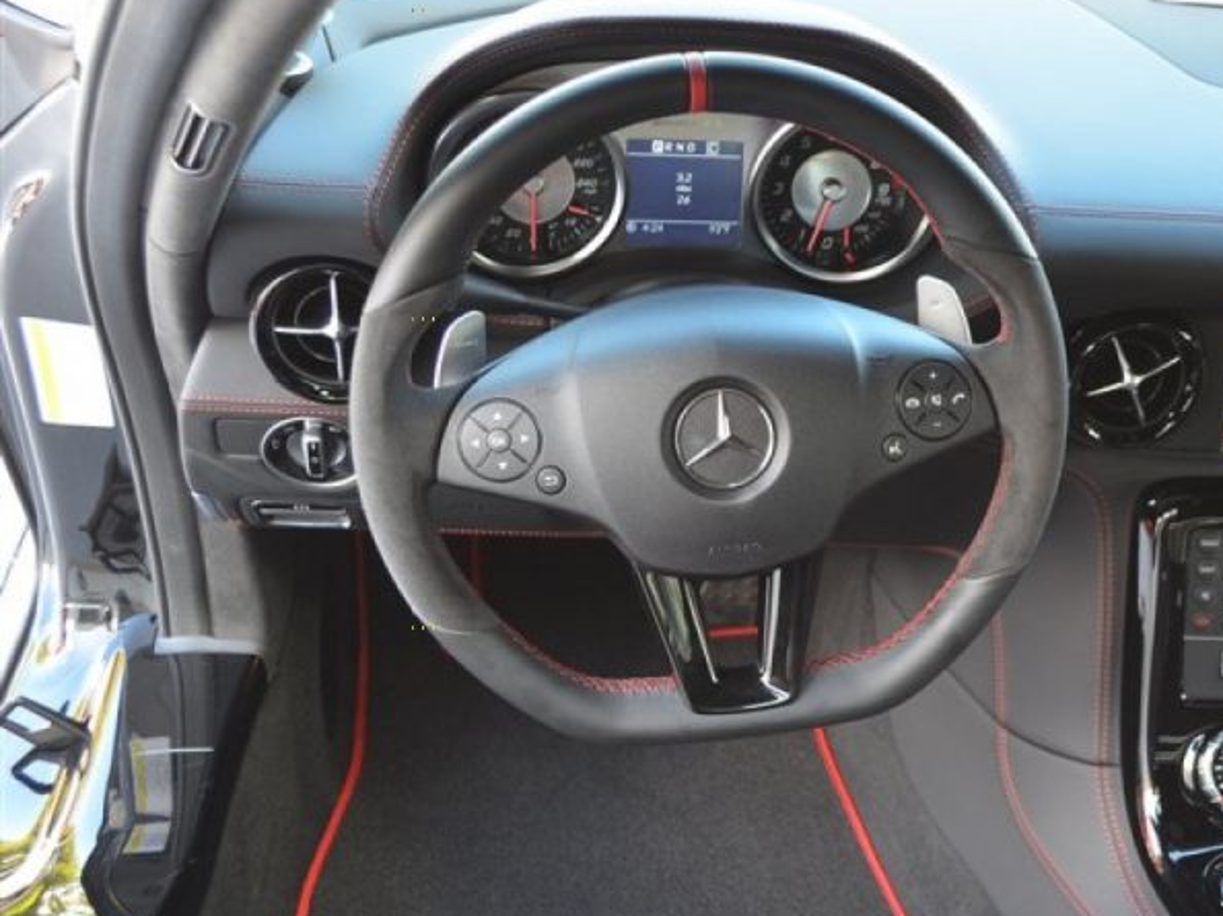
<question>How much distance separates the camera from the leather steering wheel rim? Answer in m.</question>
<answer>1.1 metres.</answer>
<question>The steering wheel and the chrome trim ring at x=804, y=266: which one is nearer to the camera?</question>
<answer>The steering wheel.</answer>
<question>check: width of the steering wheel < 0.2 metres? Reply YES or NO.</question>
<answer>NO.</answer>
